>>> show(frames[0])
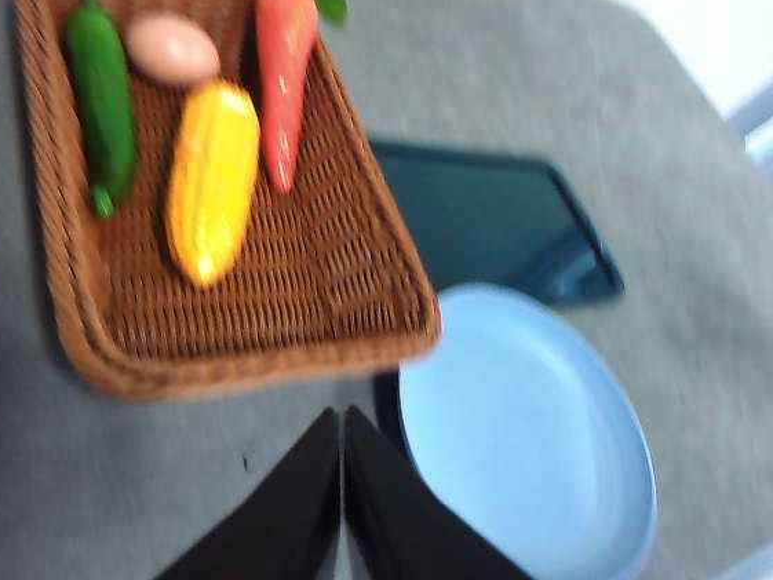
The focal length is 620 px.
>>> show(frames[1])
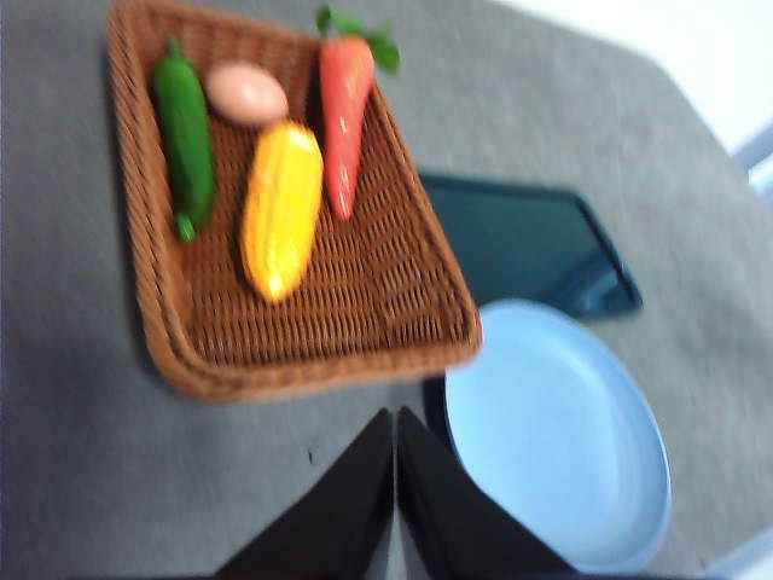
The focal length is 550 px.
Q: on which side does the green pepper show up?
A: left
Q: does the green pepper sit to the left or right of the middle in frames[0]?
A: left
